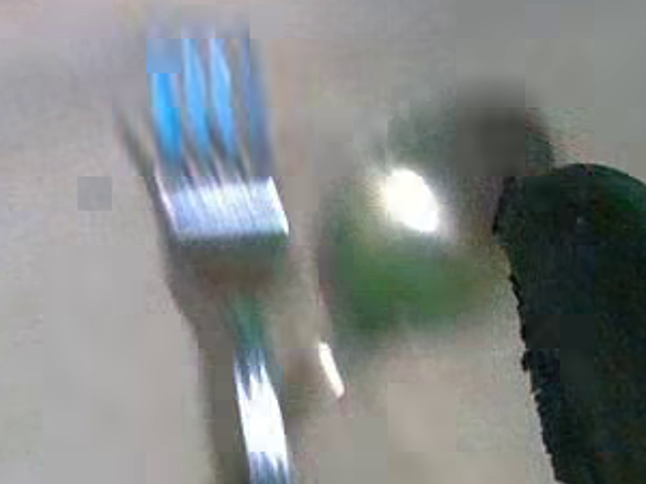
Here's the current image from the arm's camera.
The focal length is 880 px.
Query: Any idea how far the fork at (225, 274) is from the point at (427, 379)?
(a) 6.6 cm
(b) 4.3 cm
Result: (b)
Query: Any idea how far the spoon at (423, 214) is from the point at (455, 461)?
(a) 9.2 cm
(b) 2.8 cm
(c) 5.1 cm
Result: (c)
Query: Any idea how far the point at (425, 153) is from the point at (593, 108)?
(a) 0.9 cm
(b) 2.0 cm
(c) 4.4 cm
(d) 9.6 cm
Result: (c)
